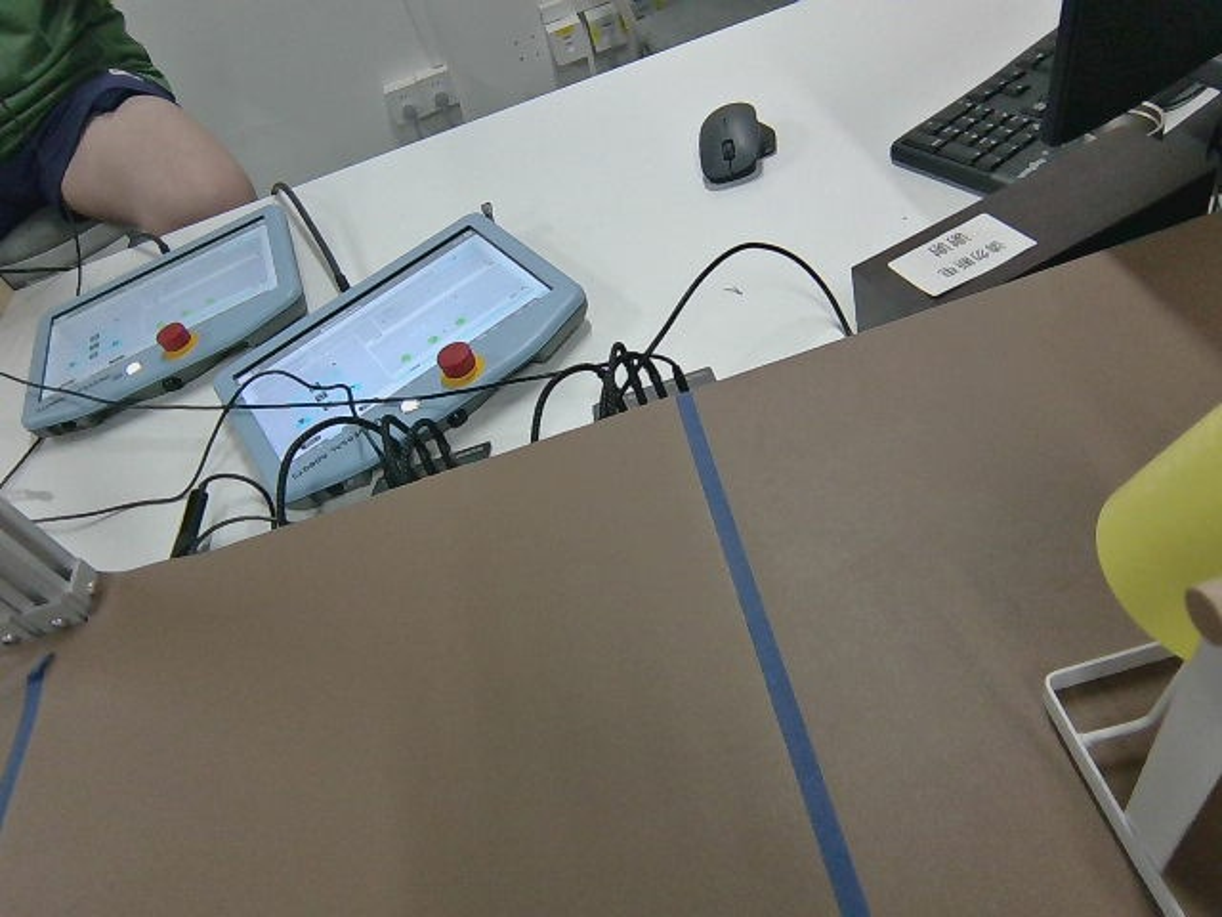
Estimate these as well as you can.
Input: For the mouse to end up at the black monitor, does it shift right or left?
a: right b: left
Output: a: right
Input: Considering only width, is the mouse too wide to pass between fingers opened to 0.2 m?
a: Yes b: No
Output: b: No
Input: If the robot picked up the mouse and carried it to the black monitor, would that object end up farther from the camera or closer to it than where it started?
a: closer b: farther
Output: a: closer
